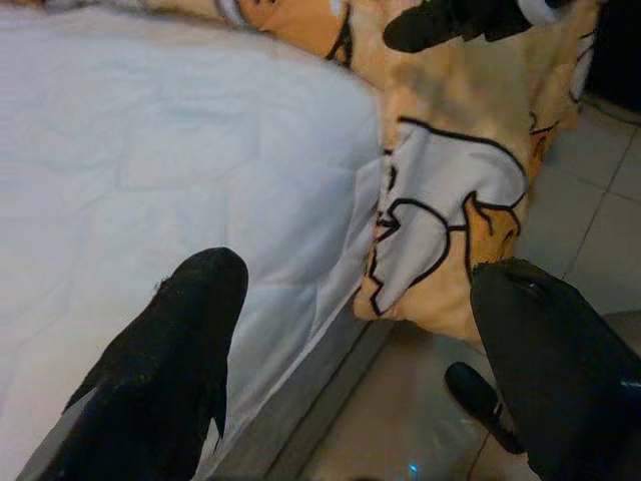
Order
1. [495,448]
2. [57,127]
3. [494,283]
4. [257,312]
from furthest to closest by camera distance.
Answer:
1. [495,448]
2. [57,127]
3. [257,312]
4. [494,283]

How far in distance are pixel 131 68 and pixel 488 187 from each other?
37.1 centimetres

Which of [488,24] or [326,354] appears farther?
[326,354]

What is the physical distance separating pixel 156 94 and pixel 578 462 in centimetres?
41.9

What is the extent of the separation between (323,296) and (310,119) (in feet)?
0.517

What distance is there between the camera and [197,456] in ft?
0.245

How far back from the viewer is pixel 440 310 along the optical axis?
400mm

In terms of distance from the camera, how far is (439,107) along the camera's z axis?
36.8 cm

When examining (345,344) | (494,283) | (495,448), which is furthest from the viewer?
(495,448)

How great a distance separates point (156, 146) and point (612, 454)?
1.212 ft

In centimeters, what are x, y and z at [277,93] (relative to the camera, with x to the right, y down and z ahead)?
(-4.2, -14.1, 37.6)

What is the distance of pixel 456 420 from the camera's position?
0.785m

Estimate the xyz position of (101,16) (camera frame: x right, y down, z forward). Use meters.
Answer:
(-0.254, -0.264, 0.462)

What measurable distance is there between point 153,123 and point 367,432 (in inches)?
26.68

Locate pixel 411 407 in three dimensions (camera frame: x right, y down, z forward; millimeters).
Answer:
(171, 315, 806)

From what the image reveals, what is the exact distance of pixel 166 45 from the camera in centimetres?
42.1

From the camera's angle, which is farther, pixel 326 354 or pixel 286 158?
pixel 326 354

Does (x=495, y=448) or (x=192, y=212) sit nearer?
(x=192, y=212)

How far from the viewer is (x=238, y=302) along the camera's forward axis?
99 mm

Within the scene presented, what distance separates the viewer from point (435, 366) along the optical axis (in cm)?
83.5

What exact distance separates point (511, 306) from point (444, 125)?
1.049 feet

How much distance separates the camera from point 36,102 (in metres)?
0.402

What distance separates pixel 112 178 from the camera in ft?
1.122
